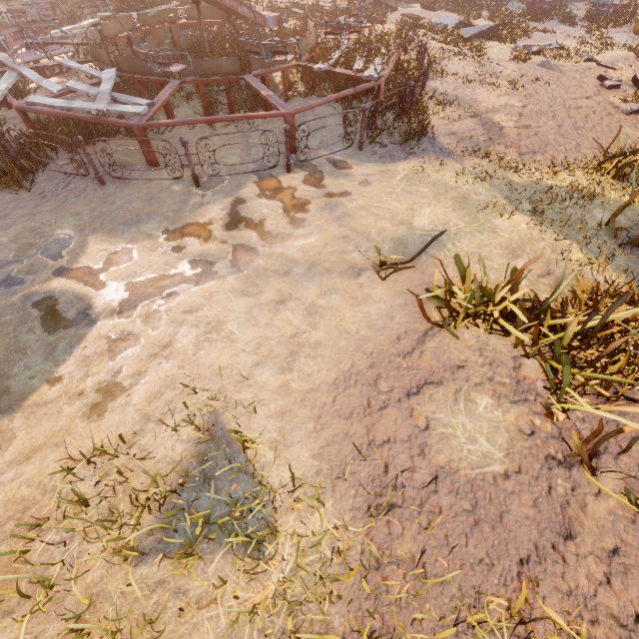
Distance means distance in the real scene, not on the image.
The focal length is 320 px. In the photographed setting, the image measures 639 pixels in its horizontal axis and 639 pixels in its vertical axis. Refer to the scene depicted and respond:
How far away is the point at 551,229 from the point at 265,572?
658 centimetres

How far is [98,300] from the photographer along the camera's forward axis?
482cm

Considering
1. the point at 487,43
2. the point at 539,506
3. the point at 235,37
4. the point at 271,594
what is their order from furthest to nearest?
the point at 487,43 > the point at 235,37 > the point at 539,506 > the point at 271,594

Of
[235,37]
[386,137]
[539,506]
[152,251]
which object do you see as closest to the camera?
[539,506]

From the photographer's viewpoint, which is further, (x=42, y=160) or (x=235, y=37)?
(x=235, y=37)

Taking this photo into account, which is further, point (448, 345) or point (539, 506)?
point (448, 345)

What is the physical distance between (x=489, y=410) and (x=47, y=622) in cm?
457

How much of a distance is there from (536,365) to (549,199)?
4.13 meters

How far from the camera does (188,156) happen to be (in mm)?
6273

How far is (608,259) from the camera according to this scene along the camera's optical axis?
5.12 meters

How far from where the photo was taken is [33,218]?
605cm

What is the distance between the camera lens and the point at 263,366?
4125mm

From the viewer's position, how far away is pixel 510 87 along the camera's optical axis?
9820 mm

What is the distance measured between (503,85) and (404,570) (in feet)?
42.0

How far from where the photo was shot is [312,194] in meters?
6.67

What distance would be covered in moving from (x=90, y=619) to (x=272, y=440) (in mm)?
1993

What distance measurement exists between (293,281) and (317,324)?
0.95 meters

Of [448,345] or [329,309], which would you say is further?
[329,309]

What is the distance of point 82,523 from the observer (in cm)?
300

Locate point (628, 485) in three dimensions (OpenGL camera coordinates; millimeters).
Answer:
(3109, -1673, -3215)

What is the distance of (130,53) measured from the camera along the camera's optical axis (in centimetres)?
1324

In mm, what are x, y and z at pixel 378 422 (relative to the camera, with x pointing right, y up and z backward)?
(669, -1164, -3598)

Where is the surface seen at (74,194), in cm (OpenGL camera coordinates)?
(-503, 257, -656)
